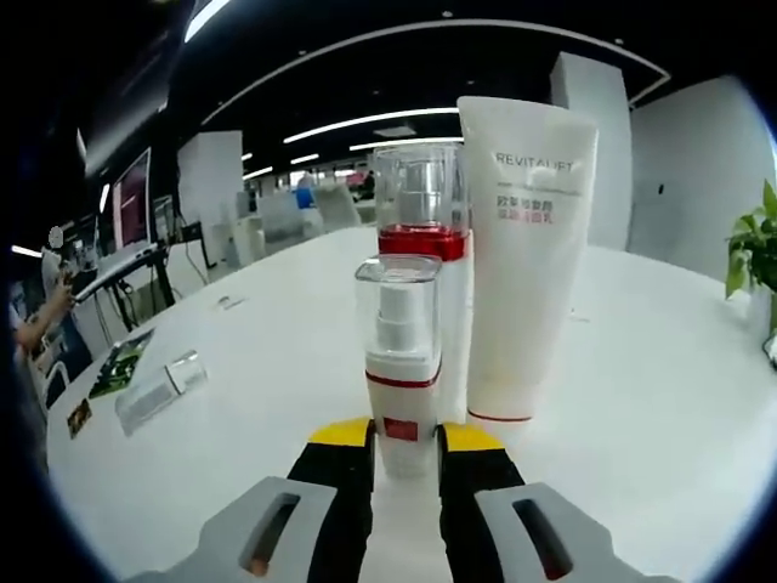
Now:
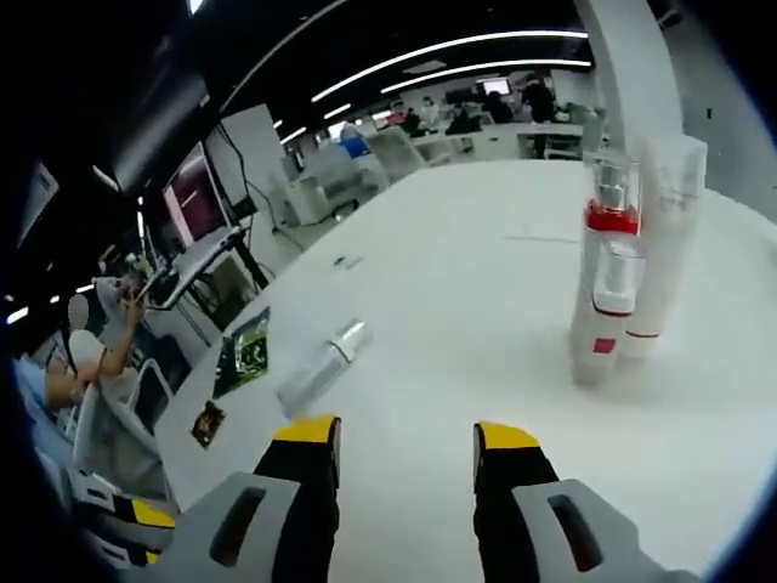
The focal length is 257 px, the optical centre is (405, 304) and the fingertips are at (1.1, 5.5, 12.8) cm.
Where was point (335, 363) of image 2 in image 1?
[164, 389]
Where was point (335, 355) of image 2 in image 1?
[165, 381]
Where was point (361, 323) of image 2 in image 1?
[195, 355]
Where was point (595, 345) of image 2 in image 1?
[386, 428]
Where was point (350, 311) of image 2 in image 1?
[203, 347]
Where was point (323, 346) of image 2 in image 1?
[161, 370]
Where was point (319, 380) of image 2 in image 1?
[148, 401]
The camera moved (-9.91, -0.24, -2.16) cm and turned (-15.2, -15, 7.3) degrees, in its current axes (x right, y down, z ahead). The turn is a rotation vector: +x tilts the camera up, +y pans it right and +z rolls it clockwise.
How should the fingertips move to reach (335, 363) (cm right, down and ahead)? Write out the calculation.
Same point in image 1: (164, 389)
Lens distortion: too large to triangulate
Depth ≈ 24.4 cm
Right of the camera ≈ -7.0 cm
Down from the camera ≈ 5.9 cm
From the fingertips = (right, down, depth) - fingertips = (-7.0, 5.9, 24.4) - (1.1, 5.5, 12.8) = (-8.1, 0.4, 11.6) cm
Would closing now pinch that exact spot? no
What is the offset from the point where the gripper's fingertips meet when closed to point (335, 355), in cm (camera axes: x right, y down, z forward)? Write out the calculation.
Same point in image 1: (165, 381)
Lens distortion: too large to triangulate
Depth ≈ 24.2 cm
Right of the camera ≈ -6.8 cm
Down from the camera ≈ 5.0 cm
From the fingertips = (right, down, depth) - fingertips = (-6.8, 5.0, 24.2) - (1.1, 5.5, 12.8) = (-7.9, -0.5, 11.4) cm
Would closing now pinch that exact spot? no
